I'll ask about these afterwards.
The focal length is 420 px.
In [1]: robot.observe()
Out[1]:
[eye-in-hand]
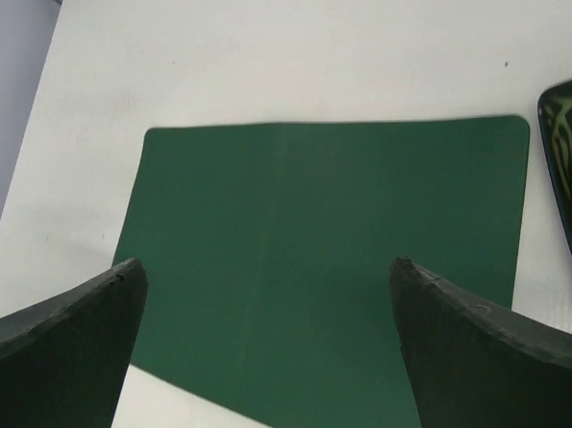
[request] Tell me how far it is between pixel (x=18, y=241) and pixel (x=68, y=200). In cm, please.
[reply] 13.3 centimetres
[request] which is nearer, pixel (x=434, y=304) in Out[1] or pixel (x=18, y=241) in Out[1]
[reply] pixel (x=434, y=304) in Out[1]
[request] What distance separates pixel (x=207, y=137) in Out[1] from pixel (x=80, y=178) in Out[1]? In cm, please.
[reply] 24.4 centimetres
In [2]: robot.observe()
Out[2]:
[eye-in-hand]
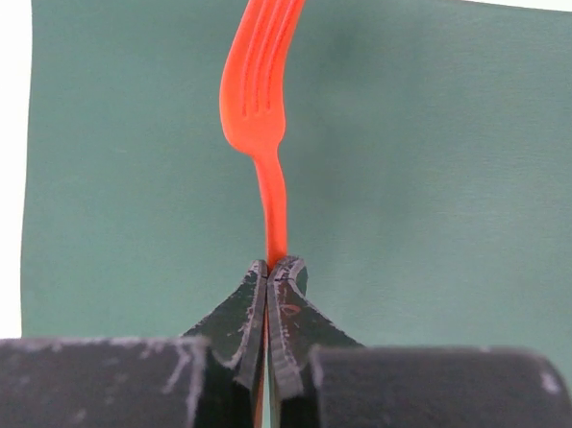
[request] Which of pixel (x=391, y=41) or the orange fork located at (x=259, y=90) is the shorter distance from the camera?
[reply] the orange fork located at (x=259, y=90)
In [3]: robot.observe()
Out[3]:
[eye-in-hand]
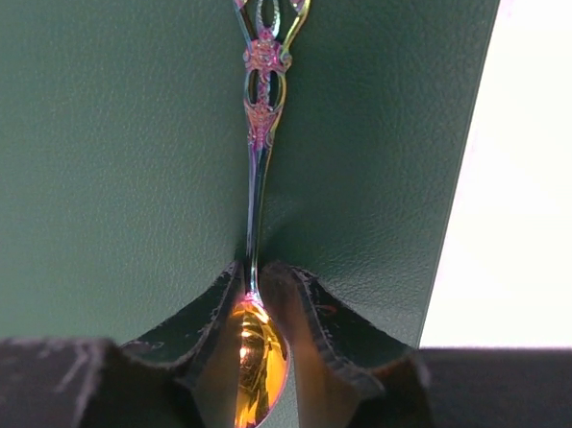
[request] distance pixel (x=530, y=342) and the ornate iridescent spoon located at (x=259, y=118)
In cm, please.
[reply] 11.7 centimetres
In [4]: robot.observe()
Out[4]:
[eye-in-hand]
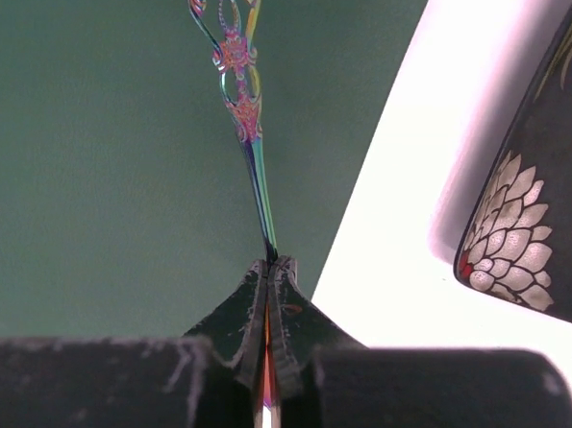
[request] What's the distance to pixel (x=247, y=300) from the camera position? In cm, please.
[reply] 10.1 centimetres
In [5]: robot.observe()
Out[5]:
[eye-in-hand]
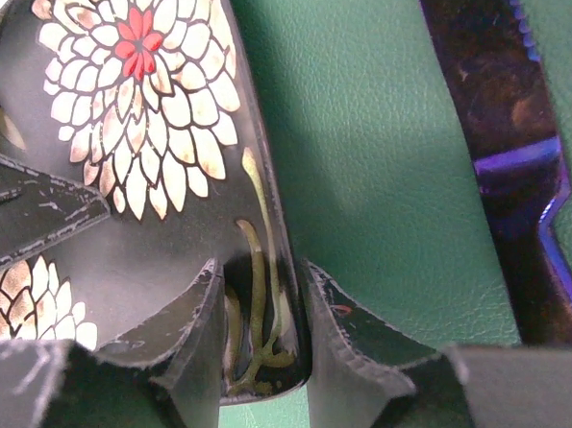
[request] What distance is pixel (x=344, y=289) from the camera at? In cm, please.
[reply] 14.2 centimetres
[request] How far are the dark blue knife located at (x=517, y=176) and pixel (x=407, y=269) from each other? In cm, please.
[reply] 4.1 centimetres
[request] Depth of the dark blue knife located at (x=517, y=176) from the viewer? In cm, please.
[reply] 10.3 centimetres
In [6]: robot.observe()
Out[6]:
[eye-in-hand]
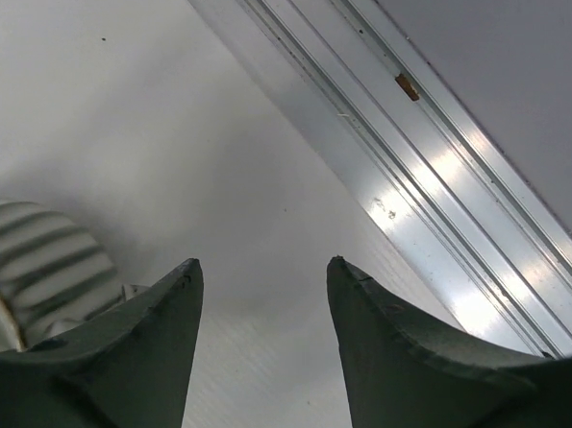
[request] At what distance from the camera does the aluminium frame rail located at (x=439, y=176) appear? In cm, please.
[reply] 18.4 centimetres
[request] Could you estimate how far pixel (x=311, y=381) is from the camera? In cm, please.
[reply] 19.0 centimetres
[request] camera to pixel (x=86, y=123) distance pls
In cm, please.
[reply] 18.9 centimetres
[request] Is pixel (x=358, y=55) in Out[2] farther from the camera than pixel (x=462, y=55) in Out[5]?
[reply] yes
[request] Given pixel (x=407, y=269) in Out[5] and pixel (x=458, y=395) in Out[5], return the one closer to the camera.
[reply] pixel (x=458, y=395) in Out[5]
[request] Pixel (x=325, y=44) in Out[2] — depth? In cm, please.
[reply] 21.0 centimetres
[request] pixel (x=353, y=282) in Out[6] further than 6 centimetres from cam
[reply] yes
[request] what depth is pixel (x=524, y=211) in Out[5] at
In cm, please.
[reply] 10.4 centimetres
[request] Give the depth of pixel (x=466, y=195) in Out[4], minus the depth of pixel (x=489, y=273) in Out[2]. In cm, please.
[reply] 3.8 centimetres
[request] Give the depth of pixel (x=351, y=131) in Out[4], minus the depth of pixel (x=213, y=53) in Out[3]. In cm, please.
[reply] 11.9 centimetres
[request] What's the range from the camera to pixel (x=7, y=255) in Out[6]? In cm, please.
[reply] 13.3 centimetres
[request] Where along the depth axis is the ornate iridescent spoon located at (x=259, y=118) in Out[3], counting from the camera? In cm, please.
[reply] 12.2 centimetres
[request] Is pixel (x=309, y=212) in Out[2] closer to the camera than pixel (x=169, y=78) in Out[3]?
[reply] no
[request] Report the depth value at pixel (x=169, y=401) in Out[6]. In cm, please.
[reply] 9.9 centimetres
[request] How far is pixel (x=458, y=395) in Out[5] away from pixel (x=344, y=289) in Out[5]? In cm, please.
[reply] 11.1 centimetres
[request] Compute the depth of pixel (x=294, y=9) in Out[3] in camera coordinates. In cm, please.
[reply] 10.8 centimetres
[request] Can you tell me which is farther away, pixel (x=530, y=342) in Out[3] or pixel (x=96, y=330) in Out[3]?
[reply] pixel (x=96, y=330) in Out[3]
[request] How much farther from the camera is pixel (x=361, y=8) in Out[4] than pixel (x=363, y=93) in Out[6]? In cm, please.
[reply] 3.6 centimetres
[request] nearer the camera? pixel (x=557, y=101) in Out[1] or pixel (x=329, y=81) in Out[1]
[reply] pixel (x=557, y=101) in Out[1]
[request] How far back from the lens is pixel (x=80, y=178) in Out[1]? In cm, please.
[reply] 61.1 centimetres
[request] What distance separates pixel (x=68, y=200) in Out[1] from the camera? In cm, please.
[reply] 61.4 centimetres
